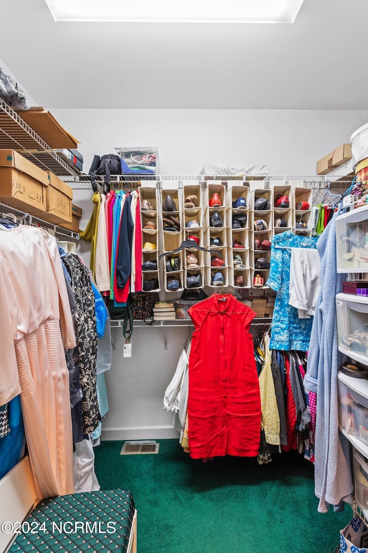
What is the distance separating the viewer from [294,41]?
174 centimetres

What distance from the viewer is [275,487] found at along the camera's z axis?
189 cm

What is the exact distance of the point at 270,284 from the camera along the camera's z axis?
6.71 feet

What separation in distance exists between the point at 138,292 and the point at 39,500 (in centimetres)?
137

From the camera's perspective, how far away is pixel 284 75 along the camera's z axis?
2.05 m

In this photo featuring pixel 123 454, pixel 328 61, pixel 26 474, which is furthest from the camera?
pixel 123 454

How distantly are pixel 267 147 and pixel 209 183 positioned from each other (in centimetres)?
85

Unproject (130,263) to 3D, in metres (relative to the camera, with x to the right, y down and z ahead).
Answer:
(-0.41, -0.10, 2.03)

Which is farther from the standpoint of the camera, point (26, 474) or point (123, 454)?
point (123, 454)

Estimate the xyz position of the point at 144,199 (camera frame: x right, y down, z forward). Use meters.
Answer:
(-0.35, -0.68, 2.31)

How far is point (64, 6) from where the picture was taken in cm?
151

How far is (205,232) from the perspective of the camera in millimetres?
2301

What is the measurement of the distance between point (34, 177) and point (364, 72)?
2.51 meters

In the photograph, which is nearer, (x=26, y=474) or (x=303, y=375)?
(x=26, y=474)

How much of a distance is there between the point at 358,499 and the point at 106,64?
10.0 ft

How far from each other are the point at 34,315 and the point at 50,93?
2.17 metres

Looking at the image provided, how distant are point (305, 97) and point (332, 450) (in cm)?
268

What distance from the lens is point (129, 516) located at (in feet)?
3.42

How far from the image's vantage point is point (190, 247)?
81.5 inches

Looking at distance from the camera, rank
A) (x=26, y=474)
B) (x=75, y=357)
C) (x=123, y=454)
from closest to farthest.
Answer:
(x=26, y=474)
(x=75, y=357)
(x=123, y=454)

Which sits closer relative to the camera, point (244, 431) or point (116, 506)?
point (116, 506)

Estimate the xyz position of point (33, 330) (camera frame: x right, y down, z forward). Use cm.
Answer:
(-61, 22, 106)

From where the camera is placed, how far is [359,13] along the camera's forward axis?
1531 millimetres
